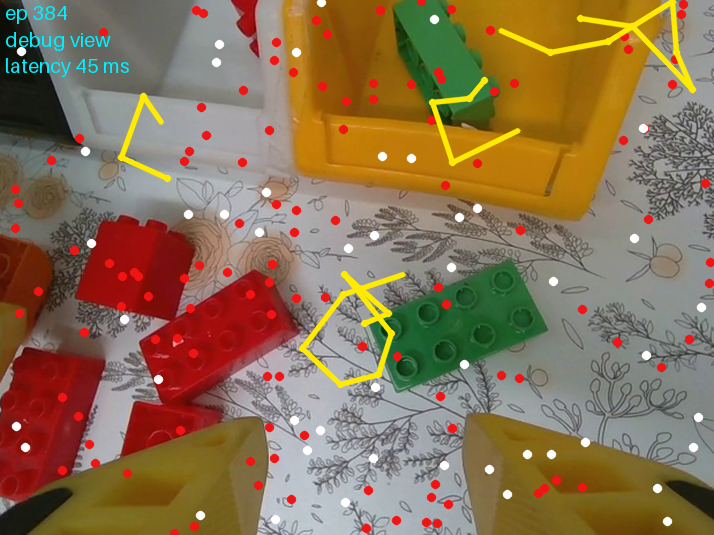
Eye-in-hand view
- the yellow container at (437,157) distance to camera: 0.175 m
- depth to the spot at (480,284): 0.179 m
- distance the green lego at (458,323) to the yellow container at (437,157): 0.065 m
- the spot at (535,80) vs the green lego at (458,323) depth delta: 0.039 m
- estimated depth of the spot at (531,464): 0.069 m
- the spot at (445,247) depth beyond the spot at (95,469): 0.136 m
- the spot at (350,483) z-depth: 0.188 m
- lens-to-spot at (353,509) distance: 0.185 m
